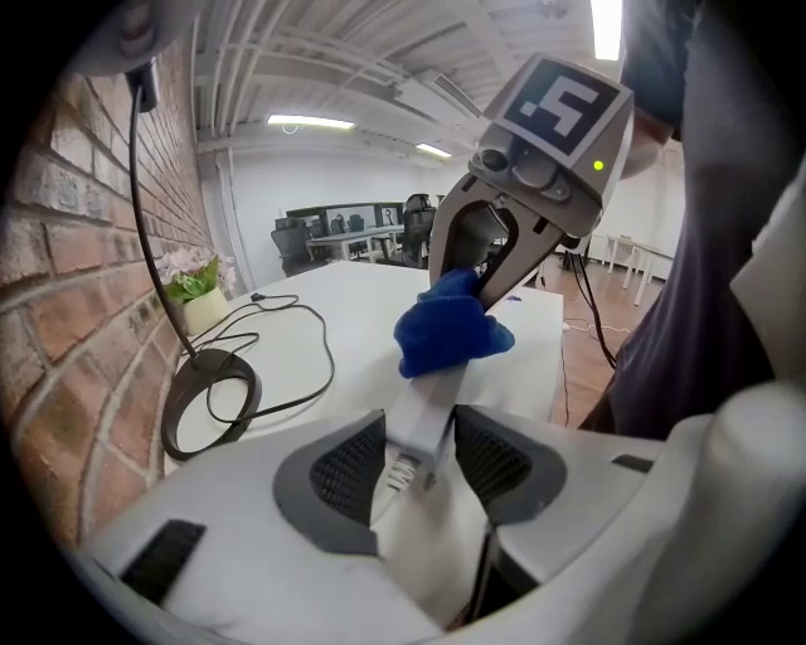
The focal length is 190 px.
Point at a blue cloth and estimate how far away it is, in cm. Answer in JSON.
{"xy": [446, 330], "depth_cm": 11.4}
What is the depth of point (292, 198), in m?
2.87
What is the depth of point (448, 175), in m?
4.53
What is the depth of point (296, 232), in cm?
246.1
